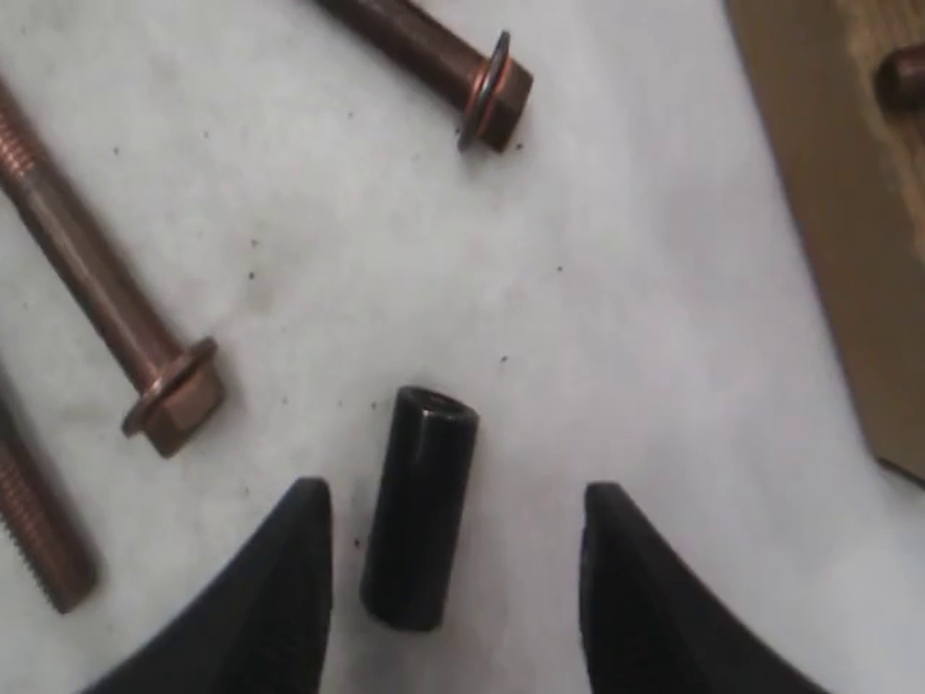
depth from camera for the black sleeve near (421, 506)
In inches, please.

5.2in

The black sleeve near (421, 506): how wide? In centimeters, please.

1.6cm

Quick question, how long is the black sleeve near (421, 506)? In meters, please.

0.044m

